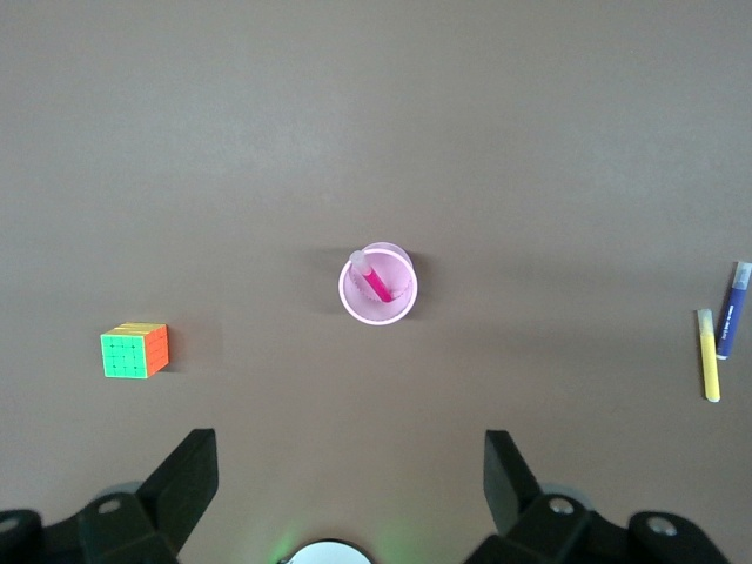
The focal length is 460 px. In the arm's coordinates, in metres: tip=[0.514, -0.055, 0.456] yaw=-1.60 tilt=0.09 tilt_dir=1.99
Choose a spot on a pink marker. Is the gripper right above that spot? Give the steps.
Pink marker: pixel (376, 282)
Where the gripper would land: (398, 291)
Gap right in the picture: about -0.025 m
Gap up in the picture: about 0.016 m
Picture right, in the arm's axes = (cos(yaw), sin(yaw)) = (cos(-1.60), sin(-1.60)) = (-0.029, -1.000)
Picture up, in the arm's axes = (-sin(yaw), cos(yaw)) = (1.000, -0.029)
Move = gap right * picture right + gap up * picture up = -0.025 * (-0.029, -1.000) + 0.016 * (1.000, -0.029) = (0.017, 0.025) m
Goal = tip + move = (0.514, -0.055) + (0.017, 0.025) = (0.531, -0.030) m
Length of the move = sqrt(0.017^2 + 0.025^2) = 0.030 m
Lined up (within 0.02 m)? 0.030 >= 0.02, so no
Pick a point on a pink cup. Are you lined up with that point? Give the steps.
Pink cup: pixel (349, 294)
Where the gripper would land: (398, 291)
Gap right in the picture: about -0.058 m
Gap up in the picture: about 0.004 m
Picture right, in the arm's axes = (cos(yaw), sin(yaw)) = (cos(-1.60), sin(-1.60)) = (-0.029, -1.000)
Picture up, in the arm's axes = (-sin(yaw), cos(yaw)) = (1.000, -0.029)
Move = gap right * picture right + gap up * picture up = -0.058 * (-0.029, -1.000) + 0.004 * (1.000, -0.029) = (0.006, 0.058) m
Goal = tip + move = (0.514, -0.055) + (0.006, 0.058) = (0.520, 0.003) m
Length of the move = sqrt(0.006^2 + 0.058^2) = 0.058 m
Lined up (within 0.02 m)? 0.058 >= 0.02, so no
